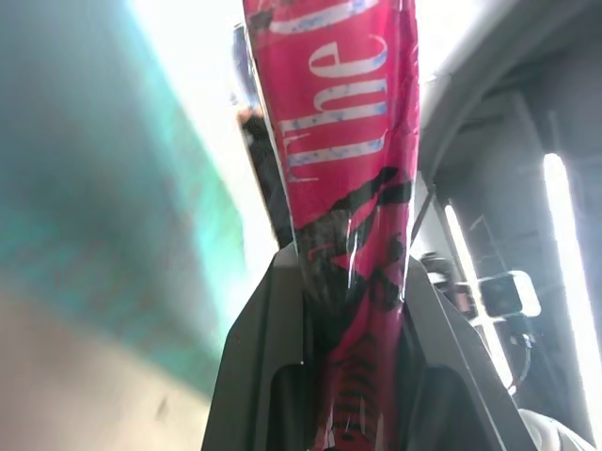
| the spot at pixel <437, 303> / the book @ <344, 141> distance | 34 millimetres. |
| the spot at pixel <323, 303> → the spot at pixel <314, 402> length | 19 millimetres. |
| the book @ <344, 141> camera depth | 56 millimetres. |
